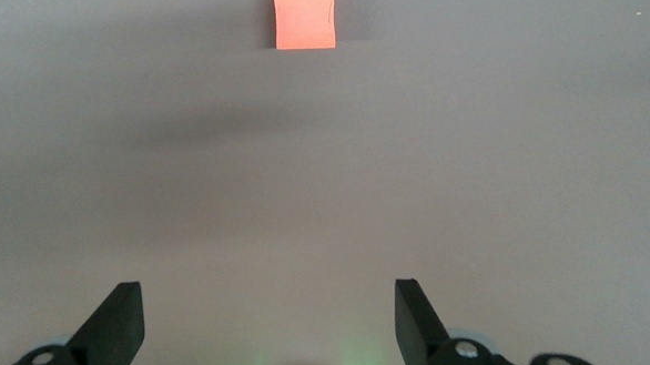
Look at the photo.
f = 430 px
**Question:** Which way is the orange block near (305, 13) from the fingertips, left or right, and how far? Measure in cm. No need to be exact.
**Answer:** The horizontal offset in the image from the tool tip to the orange block near (305, 13) is 2 cm right.

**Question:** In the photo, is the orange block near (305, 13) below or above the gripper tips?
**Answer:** In the photo, the orange block near (305, 13) is above the gripper tips.

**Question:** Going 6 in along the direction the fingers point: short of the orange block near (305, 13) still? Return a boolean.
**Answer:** True

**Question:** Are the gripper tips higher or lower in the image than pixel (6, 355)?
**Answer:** The gripper tips are higher in the image.

